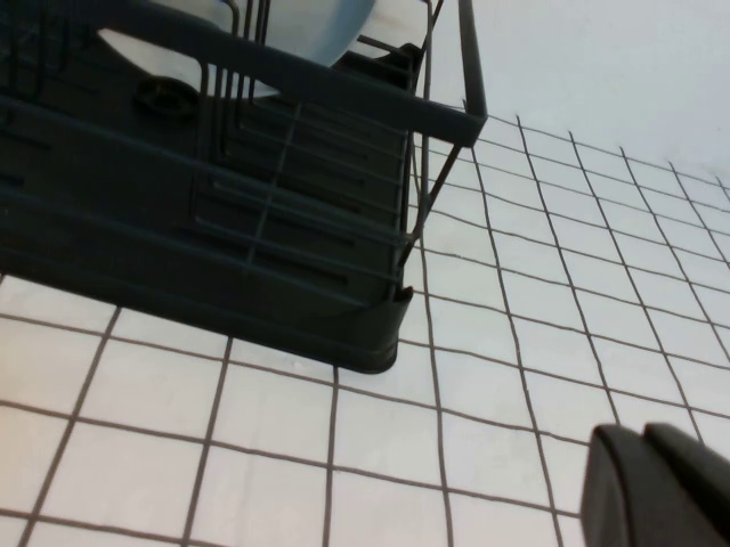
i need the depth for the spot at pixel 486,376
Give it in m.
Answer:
0.331
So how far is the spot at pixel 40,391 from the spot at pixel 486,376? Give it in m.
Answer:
0.194
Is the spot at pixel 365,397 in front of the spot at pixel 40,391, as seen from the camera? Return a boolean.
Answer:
False
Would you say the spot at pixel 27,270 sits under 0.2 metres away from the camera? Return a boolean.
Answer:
False
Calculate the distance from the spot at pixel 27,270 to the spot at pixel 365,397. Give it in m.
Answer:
0.147
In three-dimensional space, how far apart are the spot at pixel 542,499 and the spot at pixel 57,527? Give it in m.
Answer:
0.186
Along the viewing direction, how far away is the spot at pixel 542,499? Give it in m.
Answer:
0.289
